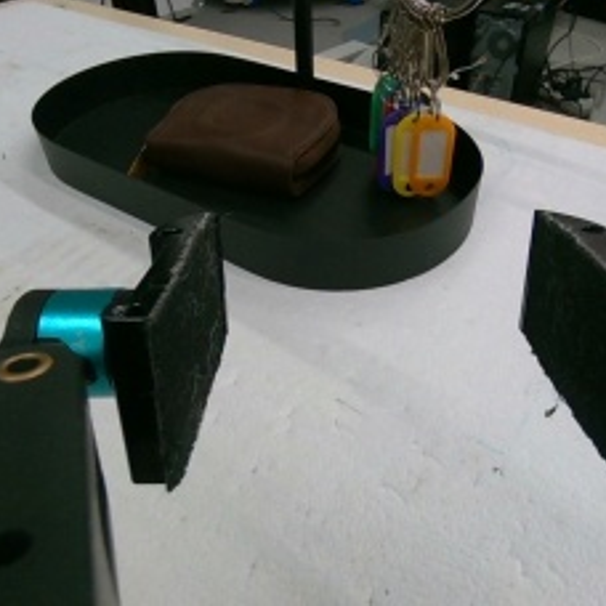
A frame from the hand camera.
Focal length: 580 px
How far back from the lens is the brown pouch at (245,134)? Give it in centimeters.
Approximately 33.6 centimeters.
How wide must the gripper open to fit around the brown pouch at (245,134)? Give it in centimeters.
Just about 11.1 centimeters.
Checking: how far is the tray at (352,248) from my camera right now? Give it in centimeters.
25.7 centimeters or so.
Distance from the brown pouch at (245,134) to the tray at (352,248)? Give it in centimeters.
Roughly 12.2 centimeters.
